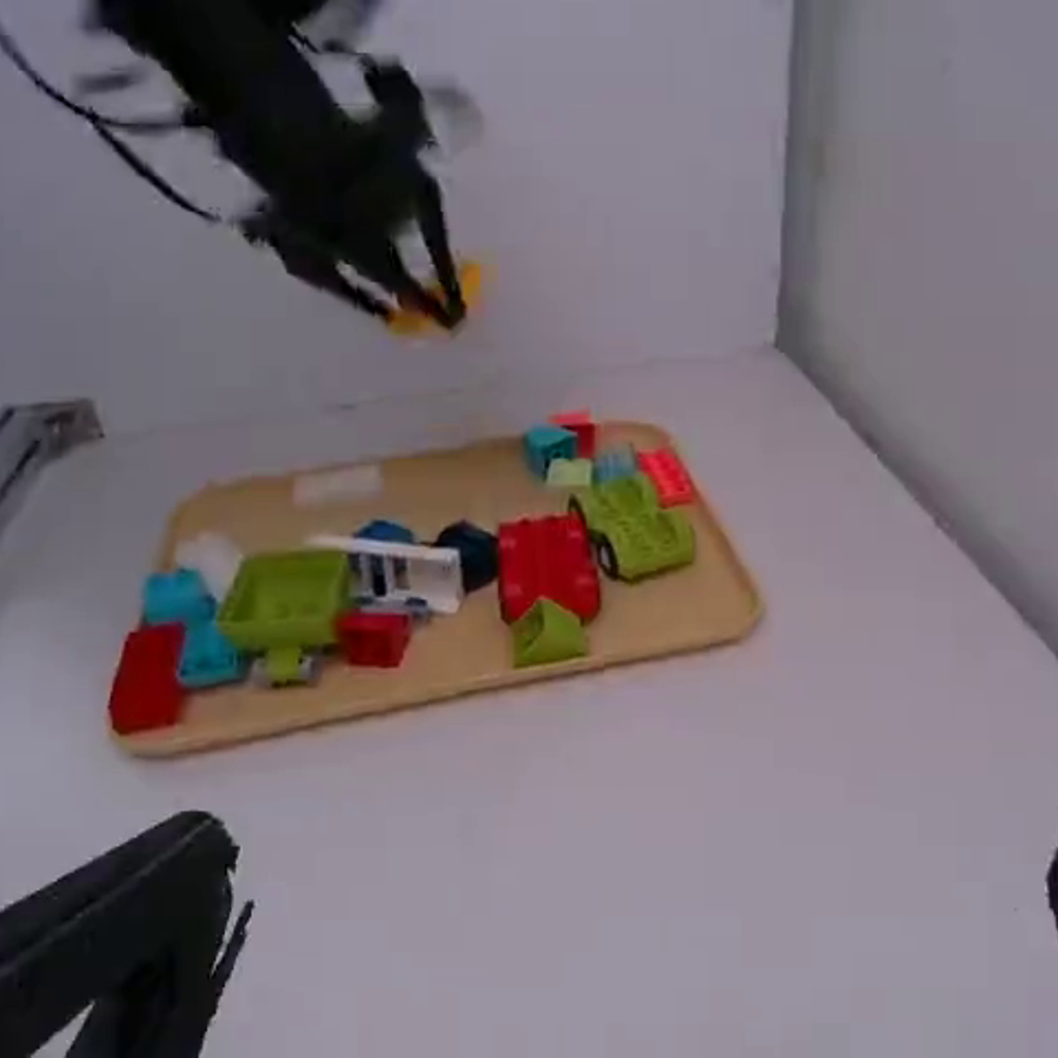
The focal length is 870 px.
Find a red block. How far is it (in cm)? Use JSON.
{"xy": [146, 677], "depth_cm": 47.9}
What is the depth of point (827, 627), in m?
0.532
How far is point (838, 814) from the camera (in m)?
0.422
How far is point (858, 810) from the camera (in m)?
0.425
